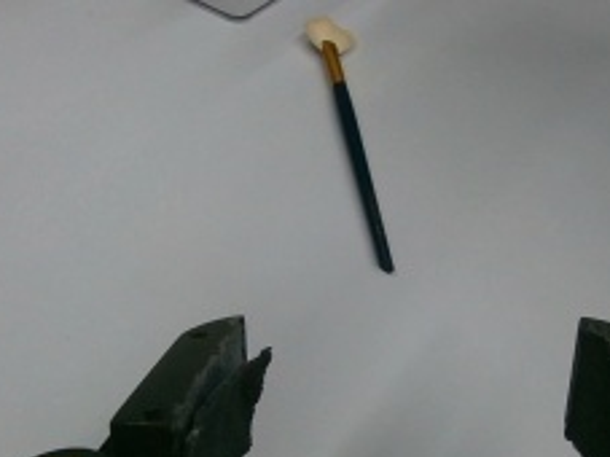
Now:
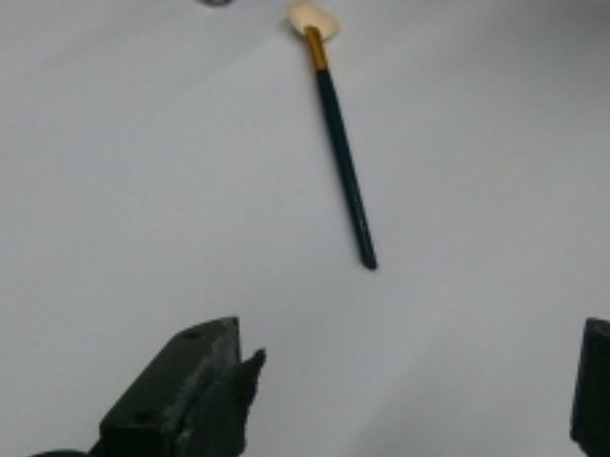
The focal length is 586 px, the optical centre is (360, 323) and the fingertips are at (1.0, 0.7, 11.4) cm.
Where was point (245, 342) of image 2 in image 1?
[251, 342]
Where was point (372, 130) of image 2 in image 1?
[387, 140]
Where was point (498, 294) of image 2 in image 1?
[506, 297]
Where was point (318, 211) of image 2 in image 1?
[335, 215]
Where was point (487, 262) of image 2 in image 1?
[496, 266]
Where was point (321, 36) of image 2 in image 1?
[337, 50]
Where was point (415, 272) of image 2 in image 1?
[426, 276]
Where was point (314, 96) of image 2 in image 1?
[331, 106]
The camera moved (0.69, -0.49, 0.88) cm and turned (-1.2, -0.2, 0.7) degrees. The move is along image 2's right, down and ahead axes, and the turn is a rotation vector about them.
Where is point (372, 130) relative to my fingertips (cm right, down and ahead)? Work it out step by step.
In image 1: (387, 140)
Lens distortion: small
Without the rotation = (387, 140) rotated by (1.2, 0.2, -0.7) degrees = (387, 126)
Parallax in x = 387 - 372 = 15 px
Pixels from centre = 387 - 360 = 27 px
Depth = (focal length × move right - pixels from centre × move ahead) / parallax = (586 × 0.69 - 27 × 0.88) / 15 = (404.34 - 23.76) / 15 = 380.58 / 15 = 25.4 cm
Right of the camera = (x - centre x) × depth / focal length = (372 - 360) × 25.4 / 586 = 0.5 cm
Down from the camera = (y - centre y) × depth / focal length = (130 - 323) × 25.4 / 586 = -8.4 cm
From the fingertips = (right, down, depth) - fingertips = (0.5, -8.4, 25.4) - (1.0, 0.7, 11.4) = (-0.5, -9.1, 14.0) cm
Would closing now pinch that exact spot? no
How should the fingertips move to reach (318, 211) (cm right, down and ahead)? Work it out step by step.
In image 1: (335, 215)
Lens distortion: small
Without the rotation = (335, 215) rotated by (1.2, 0.2, -0.7) degrees = (336, 203)
Parallax in x = 336 - 318 = 18 px
Pixels from centre = 336 - 360 = -24 px
Depth = (focal length × move right - pixels from centre × move ahead) / parallax = (586 × 0.69 - (-24) × 0.88) / 18 = (404.34 - (-21.12)) / 18 = 425.46 / 18 = 23.6 cm
Right of the camera = (x - centre x) × depth / focal length = (318 - 360) × 23.6 / 586 = -1.7 cm
Down from the camera = (y - centre y) × depth / focal length = (211 - 323) × 23.6 / 586 = -4.5 cm
From the fingertips = (right, down, depth) - fingertips = (-1.7, -4.5, 23.6) - (1.0, 0.7, 11.4) = (-2.7, -5.2, 12.2) cm
Would closing now pinch that exact spot? no
